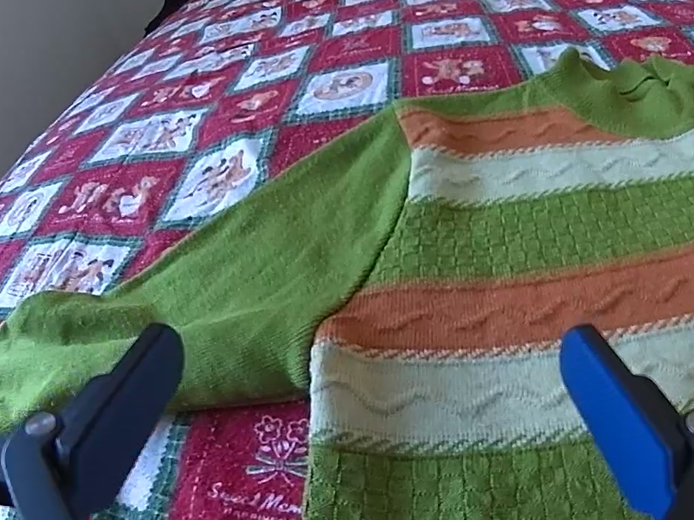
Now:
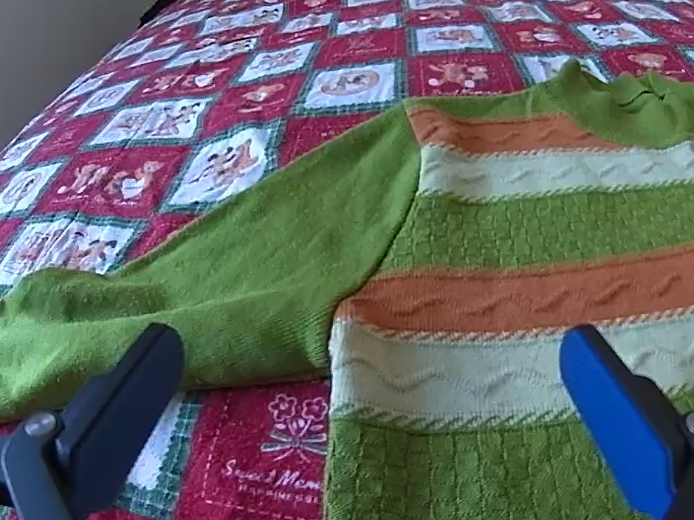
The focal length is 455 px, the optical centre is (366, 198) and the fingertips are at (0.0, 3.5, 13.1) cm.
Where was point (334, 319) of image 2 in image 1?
[314, 341]
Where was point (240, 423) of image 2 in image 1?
[226, 445]
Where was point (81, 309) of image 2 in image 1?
[76, 331]
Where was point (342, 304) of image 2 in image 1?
[323, 324]
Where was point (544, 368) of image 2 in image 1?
[537, 386]
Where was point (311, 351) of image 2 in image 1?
[293, 373]
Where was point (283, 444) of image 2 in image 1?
[268, 467]
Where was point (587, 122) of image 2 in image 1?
[587, 113]
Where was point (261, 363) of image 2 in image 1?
[244, 385]
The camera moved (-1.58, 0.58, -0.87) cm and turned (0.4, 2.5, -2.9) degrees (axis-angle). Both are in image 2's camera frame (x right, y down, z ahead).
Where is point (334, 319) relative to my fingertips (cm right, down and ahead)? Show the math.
Same point in image 1: (314, 341)
Lens distortion: small
Corrected for the turn = (314, 341) rotated by (-0.4, -2.5, 2.9) degrees = (286, 342)
Disparity in x = 286 - 334 = -48 px
Pixels from centre = 286 - 366 = -80 px
Depth = (focal length * move right - pixels from centre * move ahead) / disparity = (455 * (-1.58) - (-80) * (-0.87)) / (-48) = (-718.9 - 69.6) / (-48) = -788.5 / (-48) = 16.4 cm
Right of the camera = (x - centre x) * depth / focal length = (334 - 366) * 16.4 / 455 = -1.2 cm
Down from the camera = (y - centre y) * depth / focal length = (319 - 198) * 16.4 / 455 = 4.4 cm
From the fingertips = (right, down, depth) - fingertips = (-1.2, 4.4, 16.4) - (0.0, 3.5, 13.1) = (-1.2, 0.9, 3.3) cm
Between the fingers? no
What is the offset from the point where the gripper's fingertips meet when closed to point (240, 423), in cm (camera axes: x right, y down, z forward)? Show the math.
Same point in image 1: (226, 445)
Lens distortion: too large to triangulate
Estimated depth: about 15.3 cm
Right of the camera: about -4.8 cm
Down from the camera: about 8.5 cm
From the fingertips = (right, down, depth) - fingertips = (-4.8, 8.5, 15.3) - (0.0, 3.5, 13.1) = (-4.8, 5.0, 2.2) cm
Between the fingers? no
